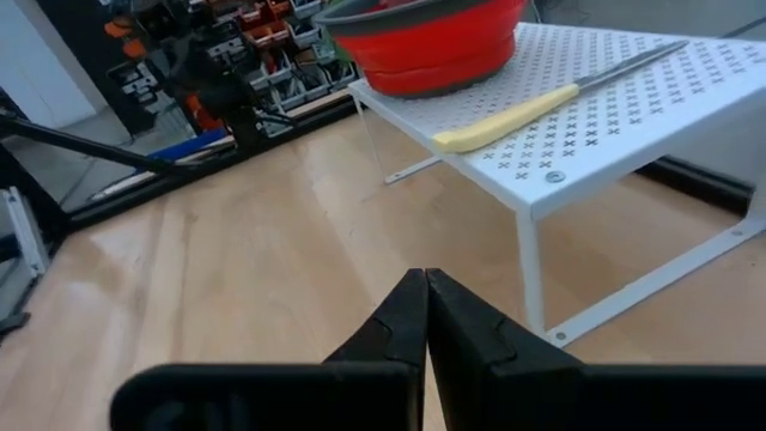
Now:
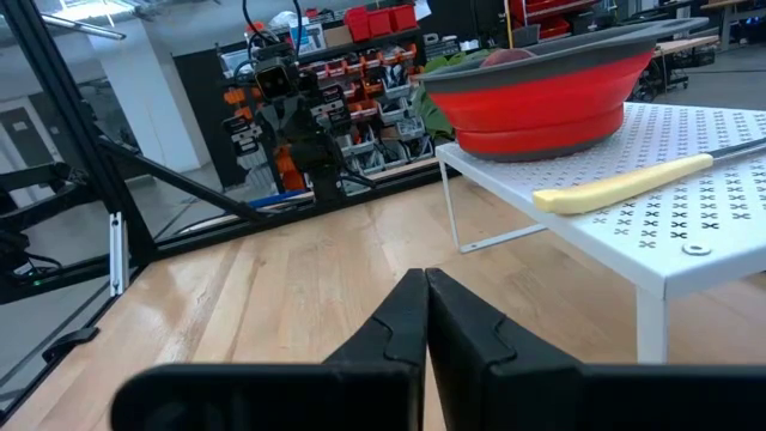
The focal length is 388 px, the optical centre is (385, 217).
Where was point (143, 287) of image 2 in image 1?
[67, 262]
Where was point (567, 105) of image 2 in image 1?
[461, 42]
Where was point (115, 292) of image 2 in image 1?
[36, 272]
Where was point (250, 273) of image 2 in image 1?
[183, 231]
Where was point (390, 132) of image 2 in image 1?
[307, 55]
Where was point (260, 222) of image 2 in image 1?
[181, 176]
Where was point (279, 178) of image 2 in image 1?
[193, 118]
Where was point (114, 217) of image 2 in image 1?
[8, 193]
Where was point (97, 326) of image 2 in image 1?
[26, 310]
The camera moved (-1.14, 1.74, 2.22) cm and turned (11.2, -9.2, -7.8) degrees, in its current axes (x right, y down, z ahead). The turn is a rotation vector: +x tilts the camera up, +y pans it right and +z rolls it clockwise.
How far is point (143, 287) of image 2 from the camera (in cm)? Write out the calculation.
Match in image 1: (67, 262)
Lens distortion: small
Corrected for the turn = (67, 262) rotated by (-11.2, 9.2, 7.8) degrees = (145, 295)
Parallax in y = 295 - 287 = 8 px, too small to triangulate
Depth ≈ 62.2 cm
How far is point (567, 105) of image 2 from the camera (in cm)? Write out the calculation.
Match in image 1: (461, 42)
Lens distortion: small
Corrected for the turn = (461, 42) rotated by (-11.2, 9.2, 7.8) degrees = (539, 136)
Parallax in y = 136 - 105 = 31 px
Pixels from centre = 136 - 217 = -81 px
Depth = (focal length · move down - pixels from centre · move ahead) / parallax = (388 · 1.74 - (-81) · 2.22) / 31 = (675.12 - (-179.82)) / 31 = 854.94 / 31 = 27.6 cm
